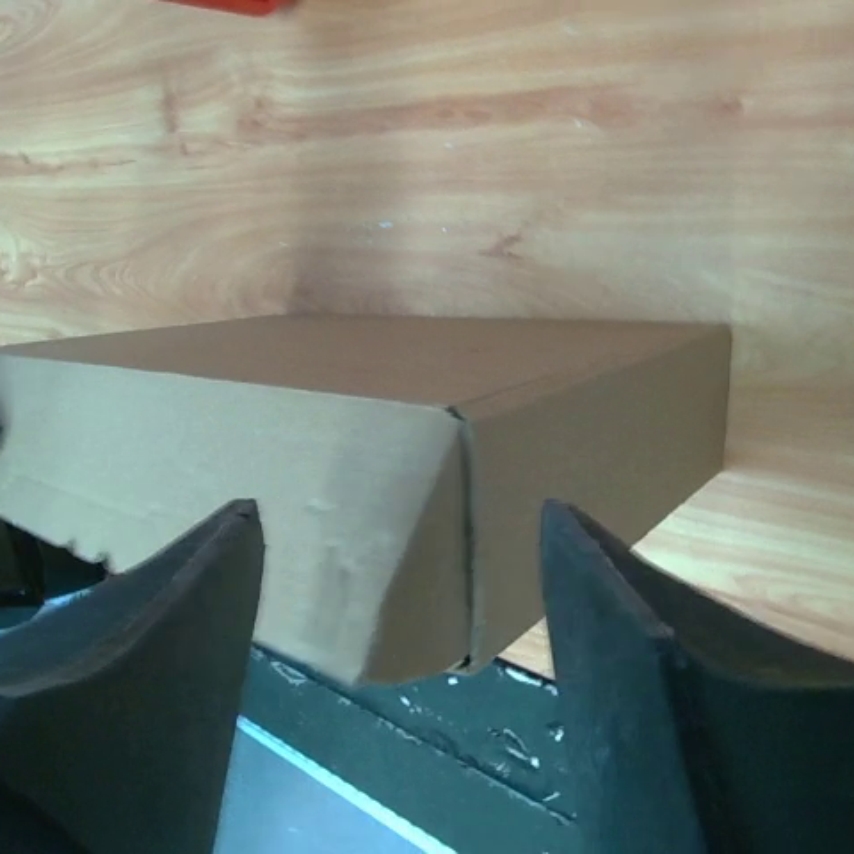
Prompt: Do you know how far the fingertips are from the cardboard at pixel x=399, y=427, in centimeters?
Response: 2.5 cm.

